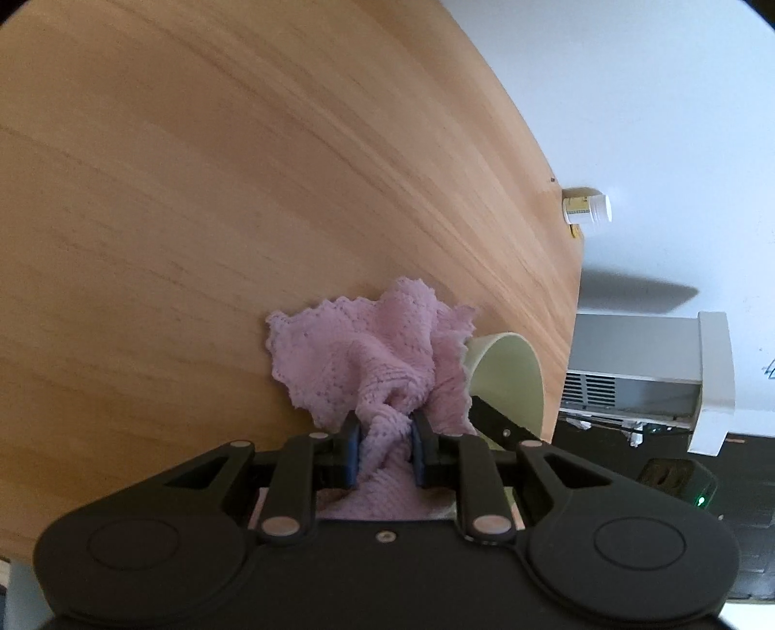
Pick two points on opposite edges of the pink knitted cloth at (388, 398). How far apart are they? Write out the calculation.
True span ~ 7.7 cm
Endpoints: (291, 400), (469, 398)
Span in the image = sqrt((469 - 291)**2 + (400 - 398)**2) = 178 px
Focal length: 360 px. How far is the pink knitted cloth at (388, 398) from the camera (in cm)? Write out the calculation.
Depth = focal length * true span / span in the image = 360 * 7.7 / 178 = 15.6 cm
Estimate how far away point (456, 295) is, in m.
0.263
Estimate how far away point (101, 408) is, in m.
0.104
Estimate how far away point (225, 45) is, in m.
0.121
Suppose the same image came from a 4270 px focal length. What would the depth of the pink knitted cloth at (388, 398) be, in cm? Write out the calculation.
Depth = focal length * true span / span in the image = 4270 * 7.7 / 178 = 184.7 cm
